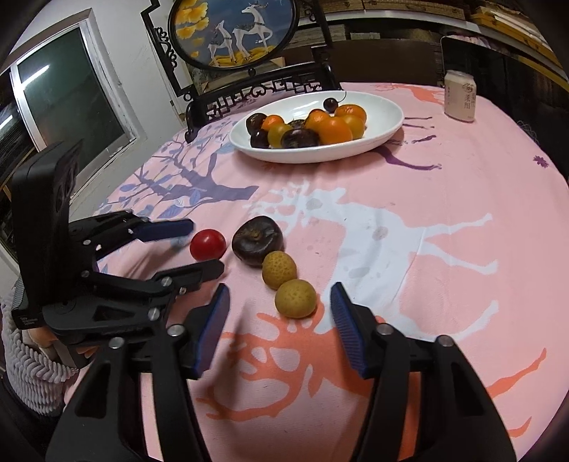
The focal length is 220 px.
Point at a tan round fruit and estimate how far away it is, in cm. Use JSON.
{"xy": [295, 299], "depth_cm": 12.1}
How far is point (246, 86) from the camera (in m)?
0.440
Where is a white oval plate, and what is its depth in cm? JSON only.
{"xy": [386, 117], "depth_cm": 25.9}
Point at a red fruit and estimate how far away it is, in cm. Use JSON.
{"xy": [208, 244], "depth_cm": 16.8}
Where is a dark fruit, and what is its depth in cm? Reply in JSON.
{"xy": [259, 236], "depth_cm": 16.2}
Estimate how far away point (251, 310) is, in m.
0.143
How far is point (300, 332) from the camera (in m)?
0.123
